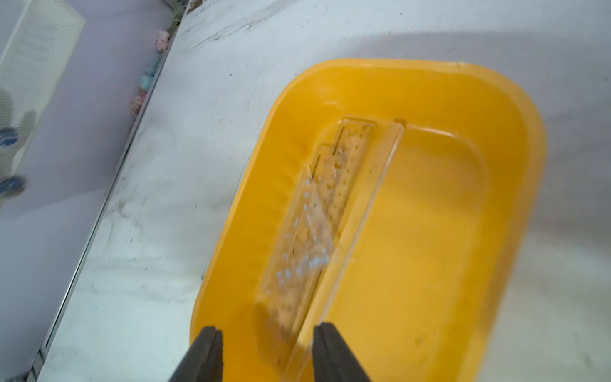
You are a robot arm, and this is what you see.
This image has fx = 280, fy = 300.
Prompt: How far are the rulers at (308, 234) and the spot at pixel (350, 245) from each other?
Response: approx. 3.8 cm

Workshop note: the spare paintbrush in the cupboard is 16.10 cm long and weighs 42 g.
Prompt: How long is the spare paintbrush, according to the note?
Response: The spare paintbrush is 16.10 cm long.

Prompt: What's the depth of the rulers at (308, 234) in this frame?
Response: approx. 25.1 cm

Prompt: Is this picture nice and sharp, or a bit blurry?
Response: A bit blurry

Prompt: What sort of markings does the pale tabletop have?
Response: Grey, marble-like veins

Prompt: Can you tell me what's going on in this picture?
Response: A yellow plastic tray holding some clear plastic pieces sits on a pale surface, with two dark gripper tips at the bottom edge.

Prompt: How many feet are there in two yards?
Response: Six feet

